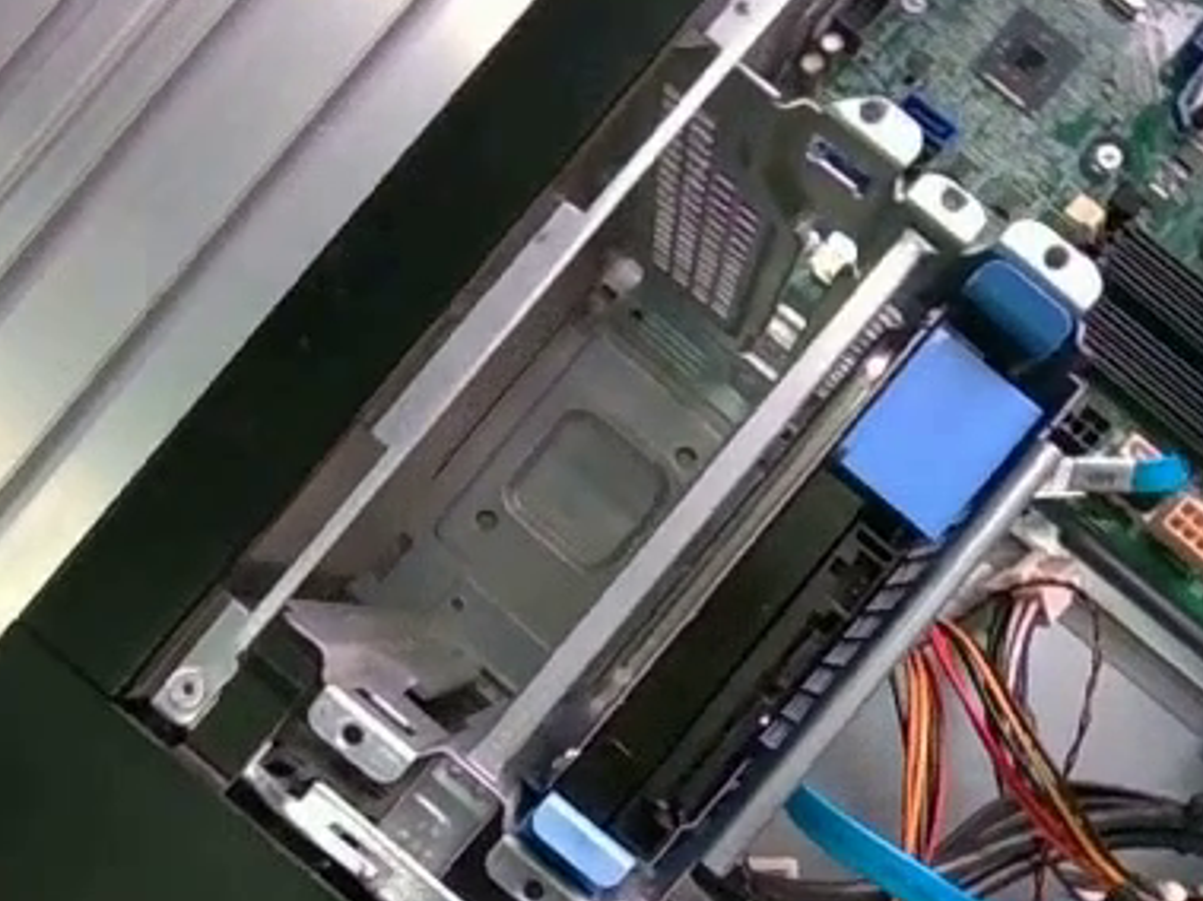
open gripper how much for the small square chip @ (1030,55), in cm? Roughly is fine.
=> Approximately 2 centimetres.
